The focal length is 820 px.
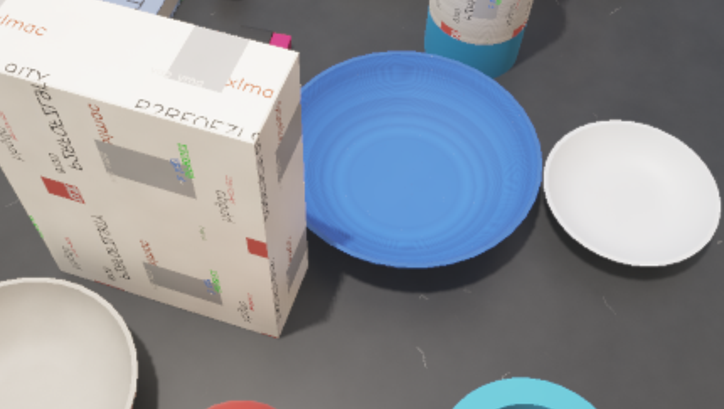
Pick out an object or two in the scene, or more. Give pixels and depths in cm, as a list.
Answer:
- bowl (415, 159): 59.7 cm

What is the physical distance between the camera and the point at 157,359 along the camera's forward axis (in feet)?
1.668

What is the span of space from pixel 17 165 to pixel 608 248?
374 millimetres

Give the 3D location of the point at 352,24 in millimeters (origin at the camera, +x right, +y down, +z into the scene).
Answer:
(-8, -147, 675)

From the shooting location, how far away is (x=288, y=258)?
1.581 feet

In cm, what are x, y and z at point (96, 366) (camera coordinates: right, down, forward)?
(-16.2, 9.9, 49.7)

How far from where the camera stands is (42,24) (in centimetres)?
38.3

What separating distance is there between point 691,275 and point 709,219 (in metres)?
0.040

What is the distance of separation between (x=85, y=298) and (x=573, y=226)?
1.058 ft

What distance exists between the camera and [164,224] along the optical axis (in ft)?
1.438

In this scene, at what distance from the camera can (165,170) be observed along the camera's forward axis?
392 mm

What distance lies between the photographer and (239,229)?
0.416m

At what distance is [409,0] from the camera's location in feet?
2.274

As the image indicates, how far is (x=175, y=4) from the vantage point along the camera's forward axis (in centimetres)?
67.9
